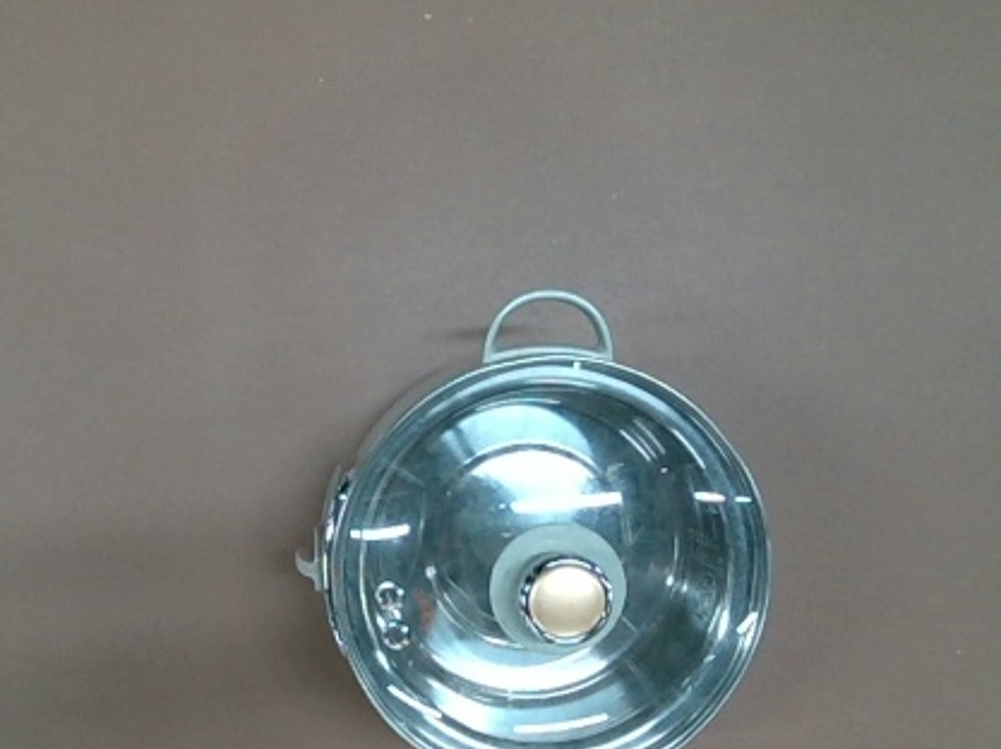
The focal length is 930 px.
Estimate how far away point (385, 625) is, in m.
0.542
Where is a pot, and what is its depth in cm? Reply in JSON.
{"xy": [536, 562], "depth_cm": 47.3}
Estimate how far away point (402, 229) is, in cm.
61.7
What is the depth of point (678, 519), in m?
0.571
